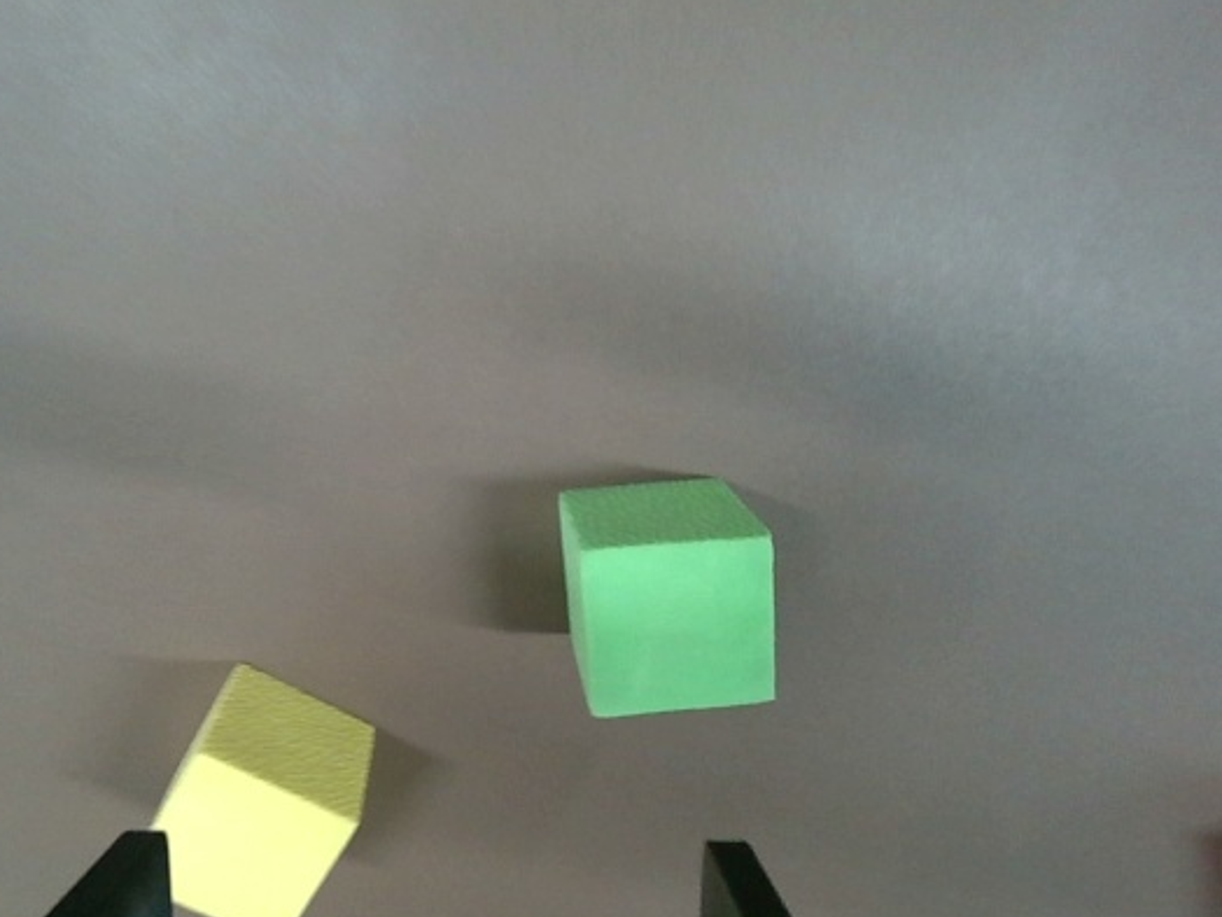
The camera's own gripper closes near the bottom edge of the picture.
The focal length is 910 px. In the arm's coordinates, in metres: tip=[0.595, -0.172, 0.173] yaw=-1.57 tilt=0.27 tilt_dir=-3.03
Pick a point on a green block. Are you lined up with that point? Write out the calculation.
Green block: pixel (668, 596)
Going straight down, the gripper lands at: (450, 541)
Error right in the image ≈ 0.067 m
Error up in the image ≈ 0.003 m
Image right, in the arm's axes = (cos(yaw), sin(yaw)) = (cos(-1.57), sin(-1.57)) = (0.001, -1.000)
Image up, in the arm's axes = (-sin(yaw), cos(yaw)) = (1.000, 0.001)
Move = error right * image right + error up * image up = 0.067 * (0.001, -1.000) + 0.003 * (1.000, 0.001) = (0.003, -0.067) m
Goal = tip + move = (0.595, -0.172) + (0.003, -0.067) = (0.598, -0.239) m
Distance to move = sqrt(0.003^2 + (-0.067)^2) = 0.067 m
Lined up (within 0.02 m)? 0.067 >= 0.02, so no
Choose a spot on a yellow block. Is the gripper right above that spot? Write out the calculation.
Yellow block: pixel (262, 801)
Going straight down, the gripper lands at: (450, 541)
Error right in the image ≈ -0.065 m
Error up in the image ≈ -0.071 m
Image right, in the arm's axes = (cos(yaw), sin(yaw)) = (cos(-1.57), sin(-1.57)) = (0.001, -1.000)
Image up, in the arm's axes = (-sin(yaw), cos(yaw)) = (1.000, 0.001)
Move = error right * image right + error up * image up = -0.065 * (0.001, -1.000) + (-0.071) * (1.000, 0.001) = (-0.071, 0.065) m
Goal = tip + move = (0.595, -0.172) + (-0.071, 0.065) = (0.524, -0.107) m
Distance to move = sqrt((-0.071)^2 + 0.065^2) = 0.096 m
Lined up (within 0.02 m)? 0.096 >= 0.02, so no
